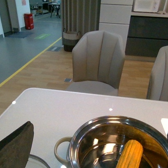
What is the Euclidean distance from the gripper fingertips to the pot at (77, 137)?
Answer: 11.8 inches
